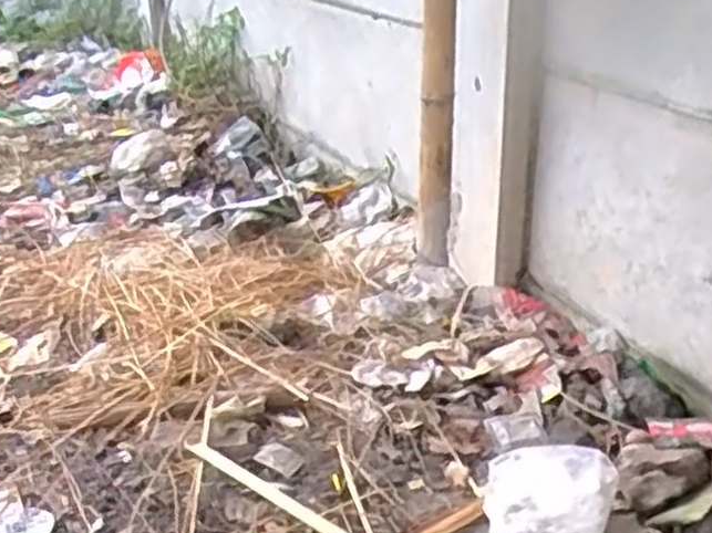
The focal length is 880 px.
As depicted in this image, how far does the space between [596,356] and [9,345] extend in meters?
1.020

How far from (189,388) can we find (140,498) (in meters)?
0.227

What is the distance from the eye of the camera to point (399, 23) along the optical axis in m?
1.961

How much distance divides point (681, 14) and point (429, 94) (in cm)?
53.0

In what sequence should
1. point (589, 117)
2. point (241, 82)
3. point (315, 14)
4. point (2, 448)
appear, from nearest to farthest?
1. point (2, 448)
2. point (589, 117)
3. point (315, 14)
4. point (241, 82)

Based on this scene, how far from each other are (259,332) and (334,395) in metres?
0.208

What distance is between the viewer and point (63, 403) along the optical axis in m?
1.391

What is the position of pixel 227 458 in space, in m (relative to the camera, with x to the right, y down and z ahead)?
(-0.188, 0.283, 1.269)

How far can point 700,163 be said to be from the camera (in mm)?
1267

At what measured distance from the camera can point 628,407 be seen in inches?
53.56

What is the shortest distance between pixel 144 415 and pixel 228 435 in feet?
0.457

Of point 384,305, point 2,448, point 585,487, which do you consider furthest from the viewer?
point 384,305

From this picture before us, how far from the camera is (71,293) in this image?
5.532 ft

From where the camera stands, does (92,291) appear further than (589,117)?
Yes

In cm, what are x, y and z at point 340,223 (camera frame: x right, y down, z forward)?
(-3.9, -10.0, 208.6)

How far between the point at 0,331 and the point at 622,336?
1.098 meters

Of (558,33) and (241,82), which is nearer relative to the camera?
(558,33)

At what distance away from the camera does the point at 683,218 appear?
1.319 meters

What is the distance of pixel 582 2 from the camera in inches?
58.05

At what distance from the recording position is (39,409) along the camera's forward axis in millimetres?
1378

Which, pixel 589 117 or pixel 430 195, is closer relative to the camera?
pixel 589 117

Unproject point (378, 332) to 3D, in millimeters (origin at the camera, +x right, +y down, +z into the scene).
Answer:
(38, 120, 1602)

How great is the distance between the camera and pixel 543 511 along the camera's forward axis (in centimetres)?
114.1
